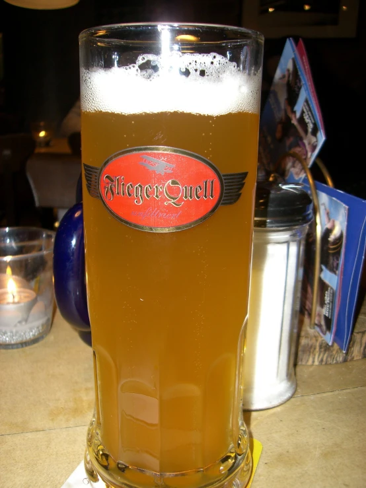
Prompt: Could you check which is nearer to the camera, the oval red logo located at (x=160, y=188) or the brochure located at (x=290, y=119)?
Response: The oval red logo.

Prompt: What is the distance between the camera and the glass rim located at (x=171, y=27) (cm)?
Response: 30.7 cm.

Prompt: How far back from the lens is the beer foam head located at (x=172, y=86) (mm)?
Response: 309 mm.

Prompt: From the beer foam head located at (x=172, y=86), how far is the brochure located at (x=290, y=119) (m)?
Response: 0.214 m.

